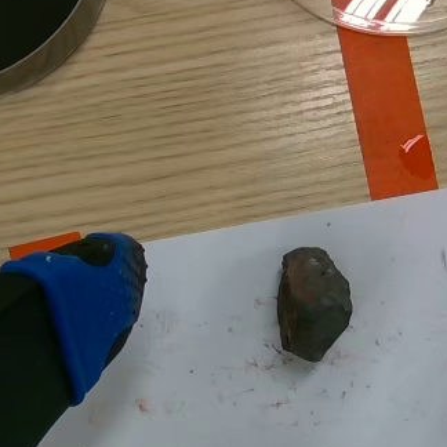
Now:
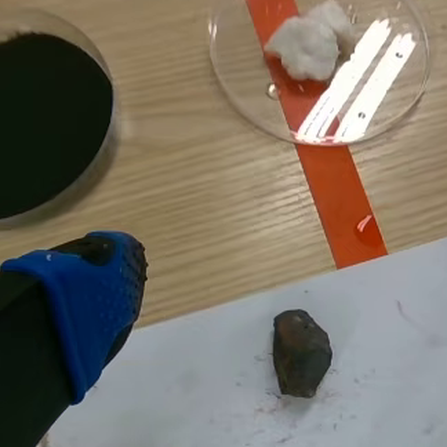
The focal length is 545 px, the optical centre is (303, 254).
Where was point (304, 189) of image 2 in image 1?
[341, 90]
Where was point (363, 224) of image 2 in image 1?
[411, 145]
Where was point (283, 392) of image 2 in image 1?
[285, 348]
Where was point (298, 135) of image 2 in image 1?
[343, 16]
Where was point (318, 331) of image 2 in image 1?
[337, 280]
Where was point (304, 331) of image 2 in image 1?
[320, 280]
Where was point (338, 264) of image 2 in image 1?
[373, 193]
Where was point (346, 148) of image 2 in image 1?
[404, 40]
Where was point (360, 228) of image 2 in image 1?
[407, 150]
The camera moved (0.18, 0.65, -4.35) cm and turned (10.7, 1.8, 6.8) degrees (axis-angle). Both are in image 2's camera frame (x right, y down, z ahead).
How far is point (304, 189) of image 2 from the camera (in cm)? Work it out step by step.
Match in image 1: (341, 90)
Lens distortion: small
Without the rotation = (341, 90) rotated by (-10.7, -1.8, -6.8) degrees = (310, 194)
Parallax in x = 310 − 304 = 6 px, too small to triangulate
Depth by eye ≈ 21.0 cm
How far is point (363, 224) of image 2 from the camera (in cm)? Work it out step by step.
Match in image 1: (411, 145)
Lens distortion: small
Without the rotation = (411, 145) rotated by (-10.7, -1.8, -6.8) degrees = (384, 238)
Parallax in x = 384 − 363 = 21 px
Pixels from centre = 384 − 303 = 81 px
Depth = (focal length × move right − pixels from centre × move ahead) / parallax = (545 × 0.18 − 81 × (-4.35)) / 21 = (98.1 − (-352.35)) / 21 = 450.45 / 21 = 21.4 cm
